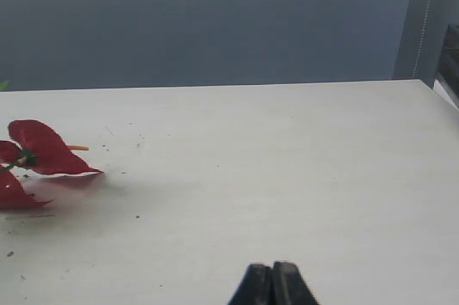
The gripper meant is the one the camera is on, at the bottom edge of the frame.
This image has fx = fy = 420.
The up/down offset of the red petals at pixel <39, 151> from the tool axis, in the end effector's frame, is 1.7 inches down.
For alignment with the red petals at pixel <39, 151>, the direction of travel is left.
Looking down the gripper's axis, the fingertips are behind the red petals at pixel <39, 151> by 11.4 inches.
